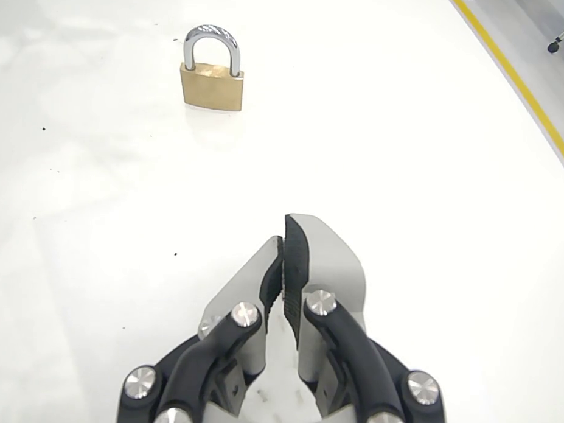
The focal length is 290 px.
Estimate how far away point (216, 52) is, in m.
0.243
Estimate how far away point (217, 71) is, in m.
0.203
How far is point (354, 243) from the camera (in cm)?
20.0
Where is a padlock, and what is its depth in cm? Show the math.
Position in the image: (212, 84)
Endpoints: (209, 108), (215, 25)
Size in the image = √((215 − 209)² + (108 − 25)²) = 83 px
True size ≈ 5.6 cm
Depth = focal length × true size ÷ size in the image = 290 × 5.6 ÷ 83 = 19.6 cm
